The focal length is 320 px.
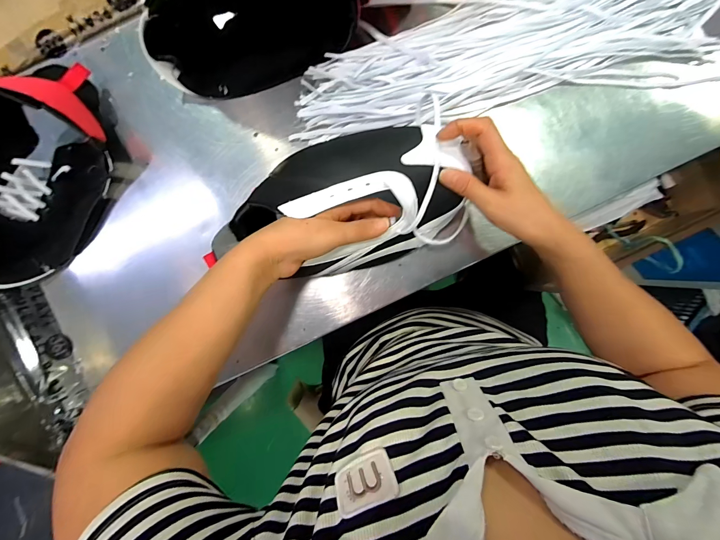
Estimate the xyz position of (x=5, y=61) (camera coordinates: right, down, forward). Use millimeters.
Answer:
(-470, -276, 418)

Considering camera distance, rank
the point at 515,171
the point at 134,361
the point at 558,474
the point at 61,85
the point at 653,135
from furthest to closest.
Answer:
the point at 653,135 → the point at 61,85 → the point at 515,171 → the point at 134,361 → the point at 558,474

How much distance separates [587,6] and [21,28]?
736 millimetres

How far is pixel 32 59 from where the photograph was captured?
42.1cm

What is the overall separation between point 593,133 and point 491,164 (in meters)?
0.233

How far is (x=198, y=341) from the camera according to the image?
26.2 cm

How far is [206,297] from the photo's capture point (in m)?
0.269

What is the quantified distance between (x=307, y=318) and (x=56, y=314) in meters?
0.339

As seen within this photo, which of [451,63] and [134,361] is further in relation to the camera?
[451,63]

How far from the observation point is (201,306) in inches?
10.51

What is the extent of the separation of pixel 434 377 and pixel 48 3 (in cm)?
67.7

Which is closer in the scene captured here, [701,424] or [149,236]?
[701,424]

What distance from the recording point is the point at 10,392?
1.286ft

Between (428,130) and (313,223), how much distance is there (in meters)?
0.148

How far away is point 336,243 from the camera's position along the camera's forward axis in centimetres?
29.7

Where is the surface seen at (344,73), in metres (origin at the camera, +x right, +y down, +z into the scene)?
(-0.019, -0.249, 0.399)

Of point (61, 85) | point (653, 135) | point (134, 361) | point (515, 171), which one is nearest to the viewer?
point (134, 361)

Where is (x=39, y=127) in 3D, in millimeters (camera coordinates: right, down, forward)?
(-414, -184, 408)

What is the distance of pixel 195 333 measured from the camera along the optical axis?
0.262 m

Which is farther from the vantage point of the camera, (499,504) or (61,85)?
(61,85)

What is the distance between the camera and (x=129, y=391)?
0.240 m

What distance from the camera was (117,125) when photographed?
0.428 meters

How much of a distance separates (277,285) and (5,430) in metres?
0.348
